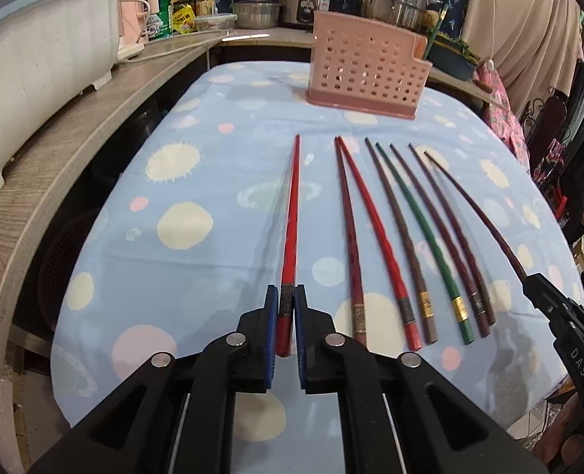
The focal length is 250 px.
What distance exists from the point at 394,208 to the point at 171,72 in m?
0.363

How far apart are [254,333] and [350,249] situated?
0.403 feet

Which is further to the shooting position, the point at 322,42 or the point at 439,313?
the point at 322,42

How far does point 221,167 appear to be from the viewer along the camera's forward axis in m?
0.231

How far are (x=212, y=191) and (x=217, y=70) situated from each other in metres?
0.393

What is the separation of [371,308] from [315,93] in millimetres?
307

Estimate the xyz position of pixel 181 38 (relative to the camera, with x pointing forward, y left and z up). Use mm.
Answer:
(436, 288, 517)

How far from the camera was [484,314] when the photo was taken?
0.155 meters

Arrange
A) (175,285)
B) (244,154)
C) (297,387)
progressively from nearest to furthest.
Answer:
(297,387) < (175,285) < (244,154)

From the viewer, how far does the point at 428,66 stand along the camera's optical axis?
26.4cm

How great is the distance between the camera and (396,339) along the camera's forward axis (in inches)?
5.83

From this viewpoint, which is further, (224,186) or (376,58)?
(376,58)

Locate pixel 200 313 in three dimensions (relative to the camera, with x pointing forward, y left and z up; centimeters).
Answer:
(14.9, 6.0, -5.1)

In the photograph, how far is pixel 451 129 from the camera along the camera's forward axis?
347mm

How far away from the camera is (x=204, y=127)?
0.898 feet

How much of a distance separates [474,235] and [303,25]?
95.2cm

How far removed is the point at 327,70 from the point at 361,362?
0.352 meters

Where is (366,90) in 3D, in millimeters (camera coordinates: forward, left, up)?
(306, -112, 215)

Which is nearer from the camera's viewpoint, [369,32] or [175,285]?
[175,285]

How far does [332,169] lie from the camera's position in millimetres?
241

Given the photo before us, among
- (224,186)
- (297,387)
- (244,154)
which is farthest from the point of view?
(244,154)

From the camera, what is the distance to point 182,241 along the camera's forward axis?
179 mm

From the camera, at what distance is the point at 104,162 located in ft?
1.421
